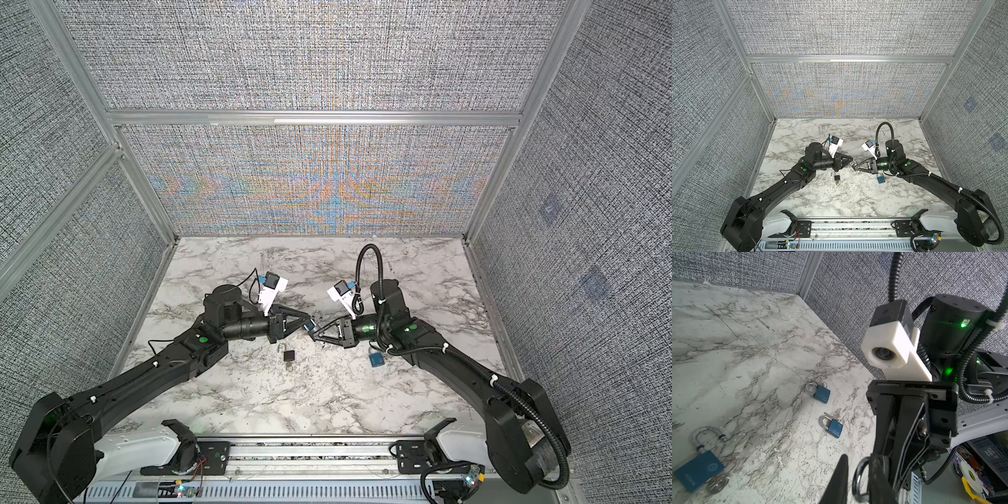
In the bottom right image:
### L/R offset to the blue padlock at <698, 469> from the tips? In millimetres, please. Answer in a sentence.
The off-center distance of the blue padlock at <698, 469> from the gripper centerline is 218 mm to the left.

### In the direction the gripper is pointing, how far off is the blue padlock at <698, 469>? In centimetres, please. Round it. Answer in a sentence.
In the gripper's forward direction, the gap from the tips to the blue padlock at <698, 469> measures 6 cm.

